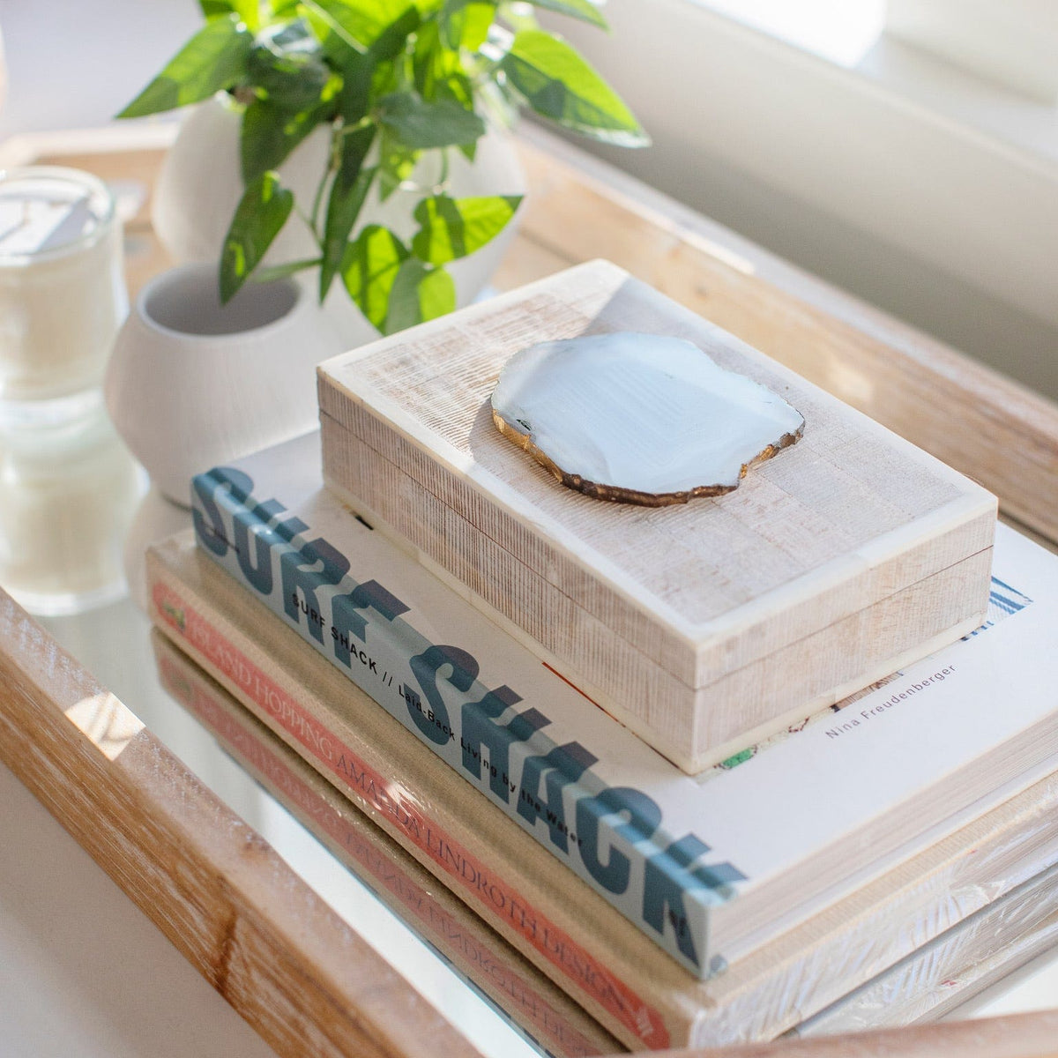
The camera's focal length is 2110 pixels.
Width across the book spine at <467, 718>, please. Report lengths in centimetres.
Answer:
2.5 centimetres
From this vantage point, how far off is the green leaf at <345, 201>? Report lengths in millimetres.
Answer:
771 millimetres
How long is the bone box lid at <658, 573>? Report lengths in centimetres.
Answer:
19.6 centimetres
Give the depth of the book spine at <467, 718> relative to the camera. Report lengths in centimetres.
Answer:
61.0 centimetres
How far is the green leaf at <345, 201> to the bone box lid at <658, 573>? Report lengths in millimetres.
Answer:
255 millimetres
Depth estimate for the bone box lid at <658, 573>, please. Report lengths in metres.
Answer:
0.578 metres
